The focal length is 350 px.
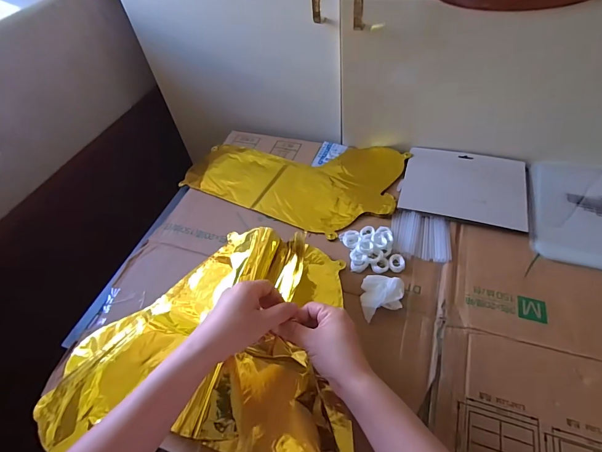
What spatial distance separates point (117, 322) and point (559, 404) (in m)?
0.57

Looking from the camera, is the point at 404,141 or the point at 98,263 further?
the point at 98,263

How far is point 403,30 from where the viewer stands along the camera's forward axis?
0.61 meters

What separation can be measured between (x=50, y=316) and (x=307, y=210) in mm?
841

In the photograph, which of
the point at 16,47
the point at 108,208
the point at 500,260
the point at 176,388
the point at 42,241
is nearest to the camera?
the point at 176,388

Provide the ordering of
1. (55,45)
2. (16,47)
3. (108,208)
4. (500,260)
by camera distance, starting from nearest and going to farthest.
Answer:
(500,260)
(16,47)
(55,45)
(108,208)

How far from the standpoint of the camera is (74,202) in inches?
36.57

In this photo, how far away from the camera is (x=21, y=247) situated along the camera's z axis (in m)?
0.84

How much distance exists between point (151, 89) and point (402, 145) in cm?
72.2

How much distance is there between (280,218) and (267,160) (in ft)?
0.54

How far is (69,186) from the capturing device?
0.90m

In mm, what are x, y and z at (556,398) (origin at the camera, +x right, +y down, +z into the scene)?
(292, 197, 401)

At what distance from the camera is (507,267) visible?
508mm

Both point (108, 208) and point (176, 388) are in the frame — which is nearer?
point (176, 388)

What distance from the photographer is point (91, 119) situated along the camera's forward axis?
35.02 inches

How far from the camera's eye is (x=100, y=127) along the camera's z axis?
92.2cm

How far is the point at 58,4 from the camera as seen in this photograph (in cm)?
73.3

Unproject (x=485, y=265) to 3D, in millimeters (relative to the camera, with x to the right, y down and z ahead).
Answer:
(271, 58, 513)

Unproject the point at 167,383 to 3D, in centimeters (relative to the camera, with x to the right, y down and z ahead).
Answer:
(-12.1, 14.2, 31.8)

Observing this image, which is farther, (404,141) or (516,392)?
(404,141)

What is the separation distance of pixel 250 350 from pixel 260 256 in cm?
14.3

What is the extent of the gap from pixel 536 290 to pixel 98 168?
1.02 metres

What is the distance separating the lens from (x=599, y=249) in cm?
51.3
